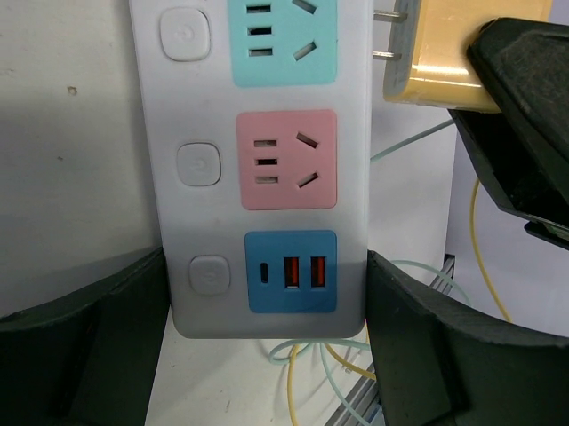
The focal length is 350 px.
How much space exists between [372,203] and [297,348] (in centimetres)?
15.6

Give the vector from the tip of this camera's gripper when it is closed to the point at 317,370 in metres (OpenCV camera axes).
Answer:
(0.035, 0.112, 0.139)

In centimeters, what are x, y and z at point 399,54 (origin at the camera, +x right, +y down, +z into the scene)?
(4.1, -5.6, 12.0)

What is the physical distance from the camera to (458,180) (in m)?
0.671

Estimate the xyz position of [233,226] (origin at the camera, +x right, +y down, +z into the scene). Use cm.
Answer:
(-1.8, 0.4, 12.6)

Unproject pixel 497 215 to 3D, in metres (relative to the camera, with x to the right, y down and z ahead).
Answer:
(0.401, 0.000, 0.645)

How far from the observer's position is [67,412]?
0.076 m

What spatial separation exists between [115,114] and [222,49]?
0.049 meters

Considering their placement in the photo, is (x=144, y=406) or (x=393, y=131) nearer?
(x=144, y=406)

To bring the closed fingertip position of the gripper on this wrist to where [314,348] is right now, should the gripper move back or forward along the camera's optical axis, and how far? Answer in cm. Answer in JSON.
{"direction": "forward", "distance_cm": 12.9}

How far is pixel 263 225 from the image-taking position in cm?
12.5

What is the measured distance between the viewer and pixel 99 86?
0.397 ft

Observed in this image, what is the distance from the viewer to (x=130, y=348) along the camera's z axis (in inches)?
4.10

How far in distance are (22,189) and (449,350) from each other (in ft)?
0.414

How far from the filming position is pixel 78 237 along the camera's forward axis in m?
0.123

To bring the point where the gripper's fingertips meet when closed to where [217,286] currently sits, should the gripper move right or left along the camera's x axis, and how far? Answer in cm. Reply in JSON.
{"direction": "left", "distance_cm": 1.9}

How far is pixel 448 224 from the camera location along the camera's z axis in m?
0.704

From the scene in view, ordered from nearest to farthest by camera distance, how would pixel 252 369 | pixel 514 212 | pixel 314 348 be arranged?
pixel 514 212 → pixel 252 369 → pixel 314 348

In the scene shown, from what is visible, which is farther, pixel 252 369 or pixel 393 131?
pixel 393 131

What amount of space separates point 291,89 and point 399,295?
72 mm

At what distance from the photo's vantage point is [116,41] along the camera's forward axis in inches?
4.88

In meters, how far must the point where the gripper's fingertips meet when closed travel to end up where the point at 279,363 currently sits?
0.123

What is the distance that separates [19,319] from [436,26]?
0.139m

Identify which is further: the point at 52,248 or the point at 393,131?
the point at 393,131

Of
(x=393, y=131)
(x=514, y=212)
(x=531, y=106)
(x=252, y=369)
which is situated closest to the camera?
(x=531, y=106)

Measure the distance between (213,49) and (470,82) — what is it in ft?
0.274

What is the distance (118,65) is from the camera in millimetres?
126
